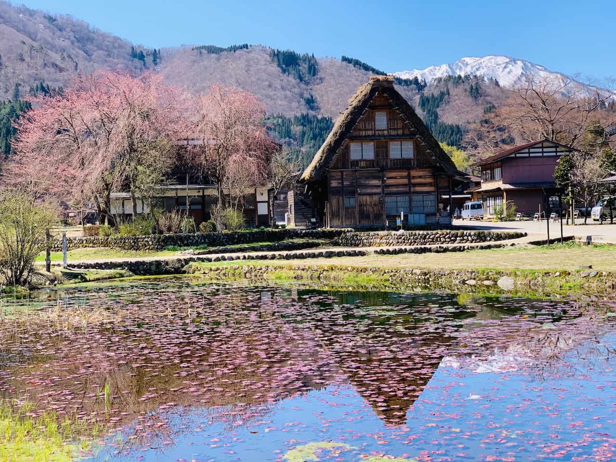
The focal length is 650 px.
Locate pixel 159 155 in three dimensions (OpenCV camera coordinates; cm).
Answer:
(-780, -396, 3400)

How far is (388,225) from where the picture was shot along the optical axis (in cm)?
3912

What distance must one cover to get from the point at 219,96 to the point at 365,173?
9.86 meters

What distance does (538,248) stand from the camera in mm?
23891

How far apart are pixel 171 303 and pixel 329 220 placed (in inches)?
917

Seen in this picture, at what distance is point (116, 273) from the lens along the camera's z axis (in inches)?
995

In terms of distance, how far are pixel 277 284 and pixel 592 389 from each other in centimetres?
1447

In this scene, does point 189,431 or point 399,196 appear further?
point 399,196

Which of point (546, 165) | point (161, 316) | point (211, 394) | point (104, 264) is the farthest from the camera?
point (546, 165)

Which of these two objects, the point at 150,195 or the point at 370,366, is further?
the point at 150,195

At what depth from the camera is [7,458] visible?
5812 millimetres

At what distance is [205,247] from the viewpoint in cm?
3134

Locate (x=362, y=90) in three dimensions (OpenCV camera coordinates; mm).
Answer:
(3388, -8701, 40156)

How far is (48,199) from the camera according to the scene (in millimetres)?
29000

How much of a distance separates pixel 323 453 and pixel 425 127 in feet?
119

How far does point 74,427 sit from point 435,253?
21.1 metres

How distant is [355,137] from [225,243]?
36.9 feet

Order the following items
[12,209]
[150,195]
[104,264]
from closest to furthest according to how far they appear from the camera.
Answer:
[12,209]
[104,264]
[150,195]

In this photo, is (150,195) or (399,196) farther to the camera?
(399,196)

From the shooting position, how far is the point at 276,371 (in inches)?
356

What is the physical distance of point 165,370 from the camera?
926 centimetres

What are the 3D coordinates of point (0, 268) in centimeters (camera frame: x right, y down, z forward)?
(-991, 122, 2088)

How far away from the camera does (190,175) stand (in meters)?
39.8
